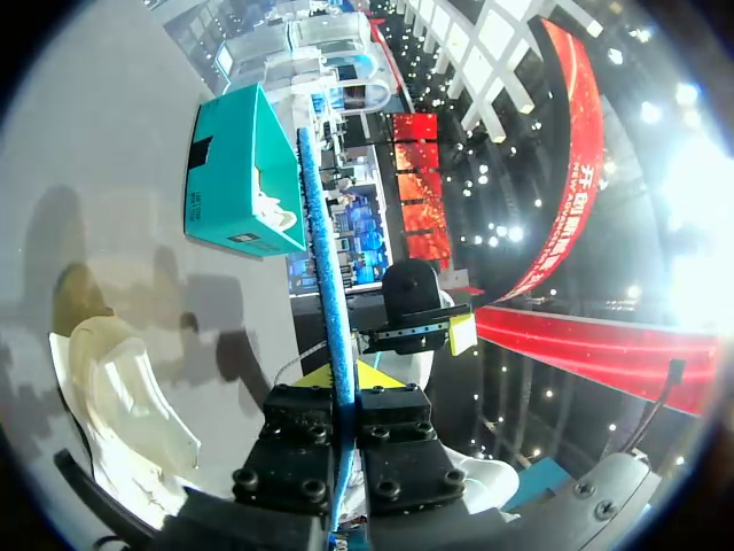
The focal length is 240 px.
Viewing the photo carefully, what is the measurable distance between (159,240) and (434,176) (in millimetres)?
6857

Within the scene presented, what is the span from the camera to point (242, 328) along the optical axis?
0.51 meters

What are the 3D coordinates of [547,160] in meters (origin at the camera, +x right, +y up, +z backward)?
(3.496, 2.131, -3.111)

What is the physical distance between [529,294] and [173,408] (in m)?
5.37

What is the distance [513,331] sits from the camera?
12.322 feet

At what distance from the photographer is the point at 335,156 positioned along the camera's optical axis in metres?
5.64

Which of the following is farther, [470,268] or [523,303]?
[470,268]

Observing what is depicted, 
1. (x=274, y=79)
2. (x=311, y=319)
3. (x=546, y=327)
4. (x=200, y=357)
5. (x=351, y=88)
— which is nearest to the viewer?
(x=200, y=357)

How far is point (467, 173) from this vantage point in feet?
18.44

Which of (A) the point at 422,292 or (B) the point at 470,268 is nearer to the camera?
(A) the point at 422,292

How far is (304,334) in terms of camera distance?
2440 millimetres

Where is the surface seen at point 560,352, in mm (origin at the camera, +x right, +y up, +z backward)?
(2952, -1146, -2515)

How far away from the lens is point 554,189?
10.311 feet

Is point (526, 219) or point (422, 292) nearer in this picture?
point (422, 292)

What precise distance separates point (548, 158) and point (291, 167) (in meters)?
4.78

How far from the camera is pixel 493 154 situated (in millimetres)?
4507

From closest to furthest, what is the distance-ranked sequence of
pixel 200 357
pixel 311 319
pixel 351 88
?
pixel 200 357, pixel 311 319, pixel 351 88

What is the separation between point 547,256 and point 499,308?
1.61 m

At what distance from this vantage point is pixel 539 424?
342.6 centimetres

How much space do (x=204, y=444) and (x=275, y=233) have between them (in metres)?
0.41

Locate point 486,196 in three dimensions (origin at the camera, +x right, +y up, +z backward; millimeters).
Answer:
(3049, 1867, -5032)

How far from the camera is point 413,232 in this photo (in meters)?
6.20

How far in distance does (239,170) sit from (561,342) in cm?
396.6
